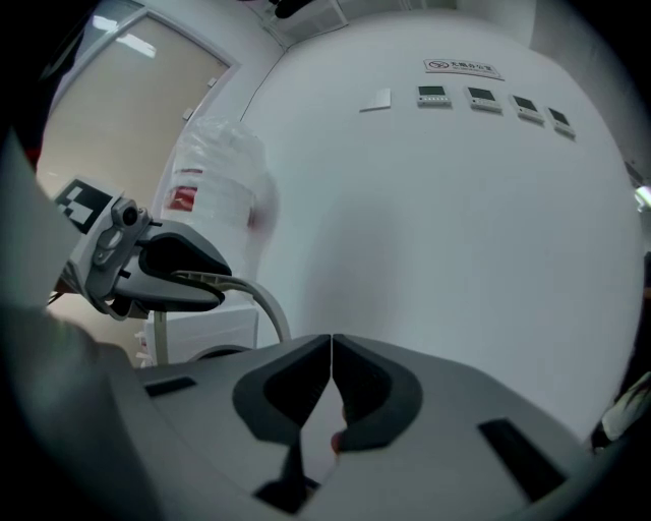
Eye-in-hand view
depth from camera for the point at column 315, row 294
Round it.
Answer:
32 centimetres.
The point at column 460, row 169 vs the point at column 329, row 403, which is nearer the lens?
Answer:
The point at column 460, row 169.
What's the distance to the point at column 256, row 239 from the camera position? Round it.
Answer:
43 centimetres.
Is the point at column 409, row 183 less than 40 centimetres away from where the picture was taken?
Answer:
Yes.
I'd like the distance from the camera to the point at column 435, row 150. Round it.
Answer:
22 centimetres.
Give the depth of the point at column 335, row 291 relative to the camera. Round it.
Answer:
30 centimetres.
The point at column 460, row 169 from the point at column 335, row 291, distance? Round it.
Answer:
33 centimetres.
